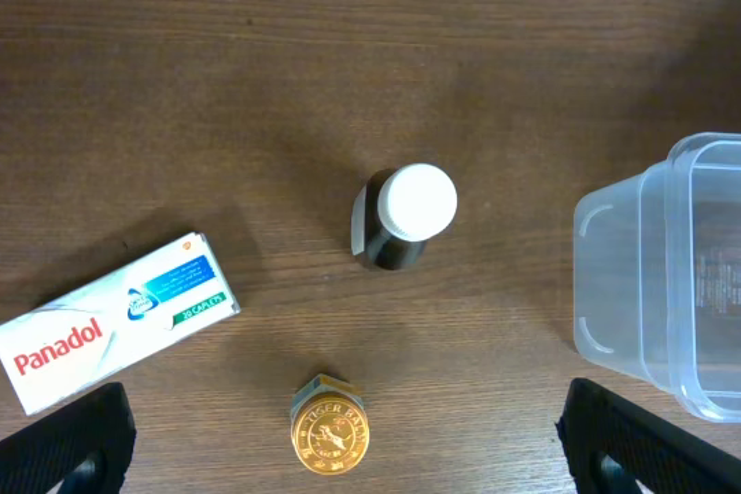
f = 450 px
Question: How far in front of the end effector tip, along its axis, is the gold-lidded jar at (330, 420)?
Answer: 93 mm

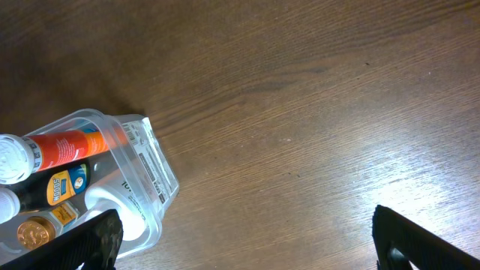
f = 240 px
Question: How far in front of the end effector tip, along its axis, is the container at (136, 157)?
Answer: 121 mm

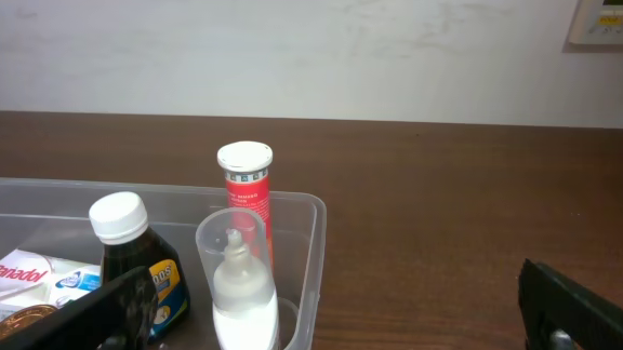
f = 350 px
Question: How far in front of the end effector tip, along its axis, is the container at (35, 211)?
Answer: 174 mm

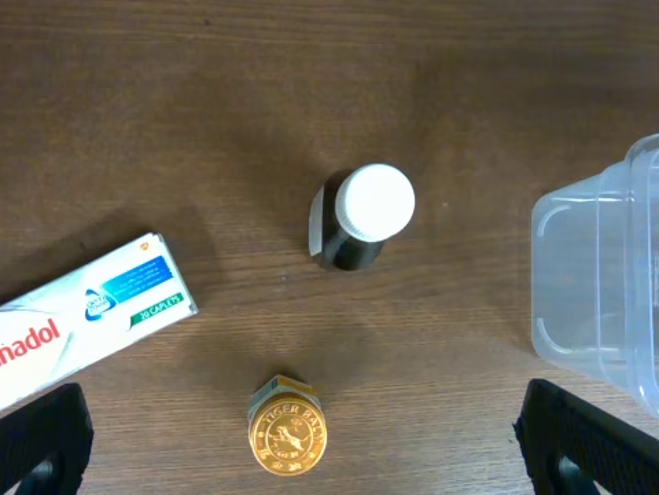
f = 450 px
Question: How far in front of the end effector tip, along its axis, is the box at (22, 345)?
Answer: 118 mm

